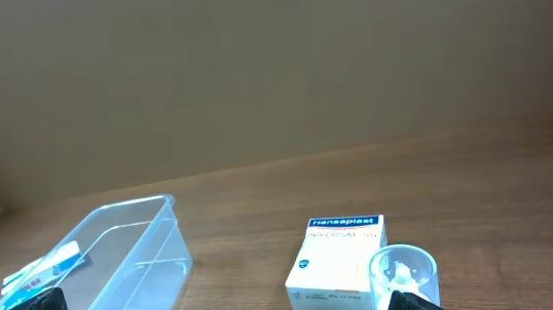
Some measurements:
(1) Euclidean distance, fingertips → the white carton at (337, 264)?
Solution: 8.9 inches.
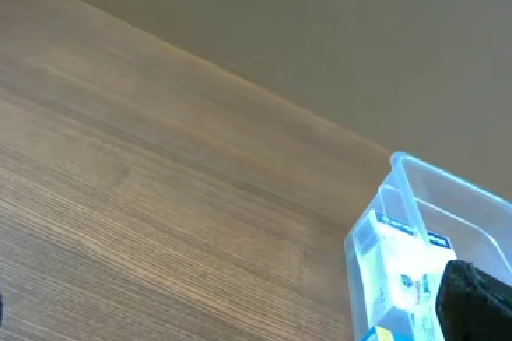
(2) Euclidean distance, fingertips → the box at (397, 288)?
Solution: 9.9 inches.
